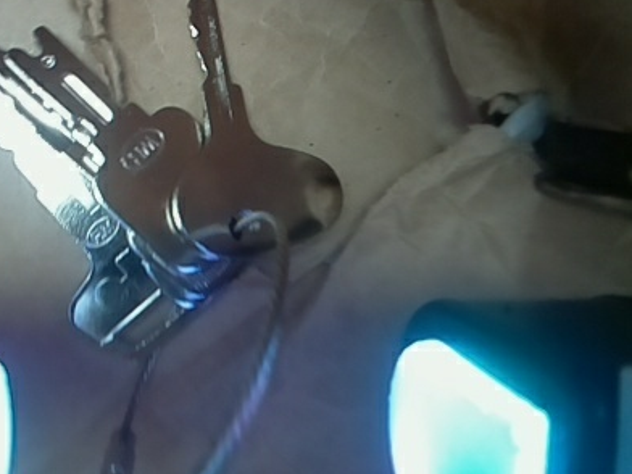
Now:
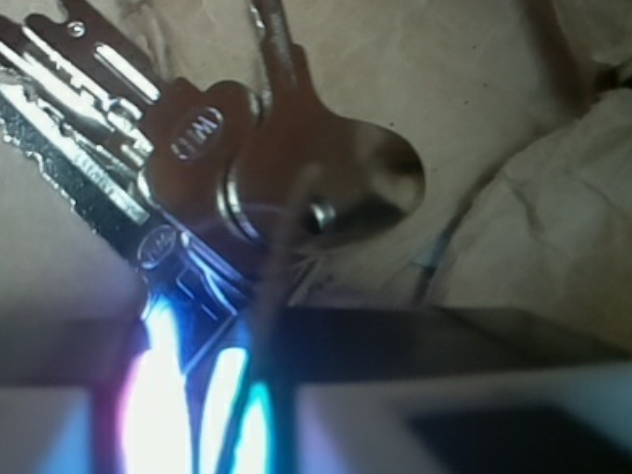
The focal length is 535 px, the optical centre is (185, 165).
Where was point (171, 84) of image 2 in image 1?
[124, 109]
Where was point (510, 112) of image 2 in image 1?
[415, 138]
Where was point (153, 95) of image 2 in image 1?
[108, 118]
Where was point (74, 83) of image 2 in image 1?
[45, 104]
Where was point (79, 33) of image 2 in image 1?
[51, 64]
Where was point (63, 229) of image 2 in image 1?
[30, 217]
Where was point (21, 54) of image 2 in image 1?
[4, 76]
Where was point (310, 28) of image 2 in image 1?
[245, 61]
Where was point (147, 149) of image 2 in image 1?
[101, 160]
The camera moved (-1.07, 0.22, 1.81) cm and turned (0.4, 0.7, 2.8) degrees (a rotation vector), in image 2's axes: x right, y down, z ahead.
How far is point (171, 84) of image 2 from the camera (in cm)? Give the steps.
Match in image 1: (124, 109)
Lens distortion: small
Corrected for the turn = (124, 109) rotated by (-0.4, -0.7, -2.8) degrees = (115, 116)
Shift in x = 115 - 171 = -56 px
Pixels from centre = 115 - 185 = -70 px
Depth = (focal length × move right - pixels from centre × move ahead) / shift = (535 × (-1.07) - (-70) × 1.81) / (-56) = (-572.45 - (-126.7)) / (-56) = -445.75 / (-56) = 8.0 cm
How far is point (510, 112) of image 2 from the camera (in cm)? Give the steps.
Match in image 1: (415, 138)
Lens distortion: too large to triangulate
Depth by eye ≈ 8.8 cm
